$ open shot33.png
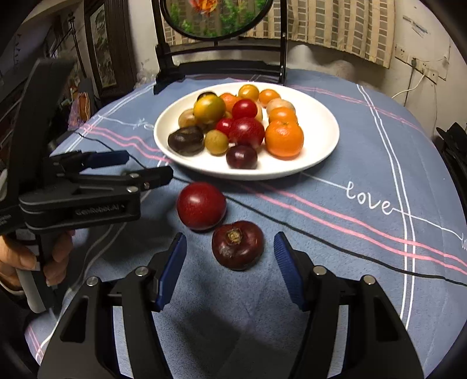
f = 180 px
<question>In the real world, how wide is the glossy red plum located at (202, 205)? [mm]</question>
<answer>41 millimetres</answer>
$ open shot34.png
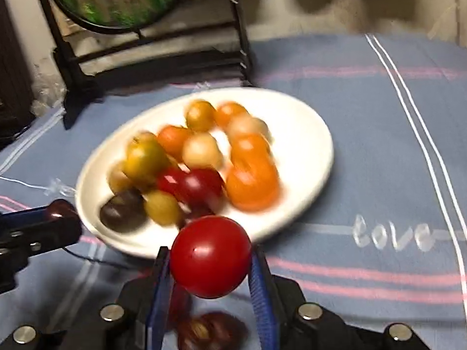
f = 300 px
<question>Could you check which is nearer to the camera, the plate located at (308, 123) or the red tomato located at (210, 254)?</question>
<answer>The red tomato</answer>
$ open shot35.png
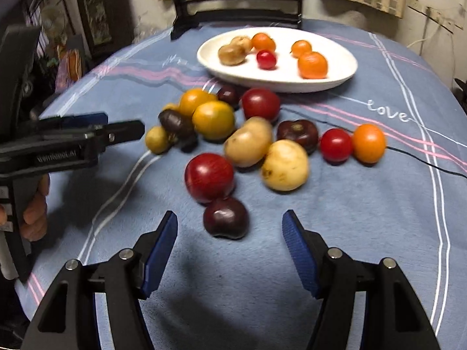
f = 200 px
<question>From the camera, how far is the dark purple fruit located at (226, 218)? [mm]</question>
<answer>126 millimetres</answer>
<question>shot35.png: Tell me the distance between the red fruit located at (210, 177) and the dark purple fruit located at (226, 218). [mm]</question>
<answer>30 millimetres</answer>
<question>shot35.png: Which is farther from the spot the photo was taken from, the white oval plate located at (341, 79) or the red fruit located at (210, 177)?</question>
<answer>The white oval plate</answer>
